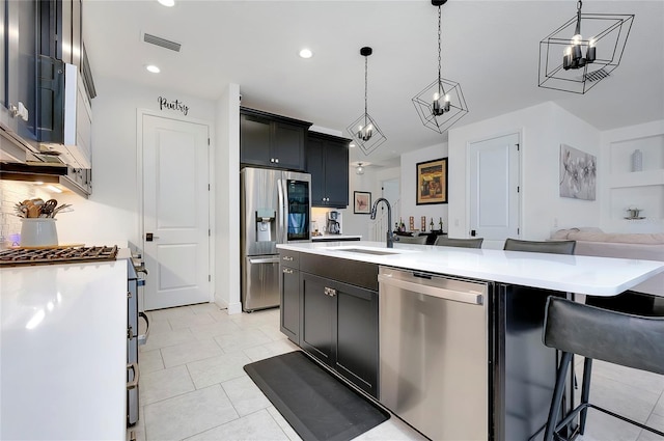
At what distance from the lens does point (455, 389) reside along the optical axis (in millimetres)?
1313

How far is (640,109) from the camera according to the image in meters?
4.38

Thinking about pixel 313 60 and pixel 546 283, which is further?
pixel 313 60

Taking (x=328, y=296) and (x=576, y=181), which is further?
(x=576, y=181)

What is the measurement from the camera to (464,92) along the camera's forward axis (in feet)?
12.5

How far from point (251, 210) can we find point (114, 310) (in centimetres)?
294

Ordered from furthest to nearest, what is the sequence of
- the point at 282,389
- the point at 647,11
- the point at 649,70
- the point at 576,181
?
the point at 576,181 > the point at 649,70 > the point at 647,11 > the point at 282,389

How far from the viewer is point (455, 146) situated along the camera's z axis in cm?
518

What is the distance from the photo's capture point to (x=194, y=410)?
1.79 meters

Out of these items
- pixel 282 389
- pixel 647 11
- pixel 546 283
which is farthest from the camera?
pixel 647 11

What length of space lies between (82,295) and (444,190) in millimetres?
5940

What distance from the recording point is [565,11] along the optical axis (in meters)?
2.37

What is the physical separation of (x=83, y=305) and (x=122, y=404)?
0.56 m

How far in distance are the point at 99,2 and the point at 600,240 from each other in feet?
16.9

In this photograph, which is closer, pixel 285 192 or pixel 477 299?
pixel 477 299

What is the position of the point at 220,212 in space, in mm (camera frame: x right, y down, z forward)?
(-1486, -111, 3959)

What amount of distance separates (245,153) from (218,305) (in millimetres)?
2052

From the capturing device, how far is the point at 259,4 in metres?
2.31

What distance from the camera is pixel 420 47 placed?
2.85m

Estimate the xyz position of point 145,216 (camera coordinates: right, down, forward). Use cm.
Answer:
(-232, -5, 370)

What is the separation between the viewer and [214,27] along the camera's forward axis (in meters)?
2.59

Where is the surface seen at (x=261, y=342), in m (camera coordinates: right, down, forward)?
(-0.65, 1.14, 2.77)

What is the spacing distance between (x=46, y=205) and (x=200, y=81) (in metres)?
2.17
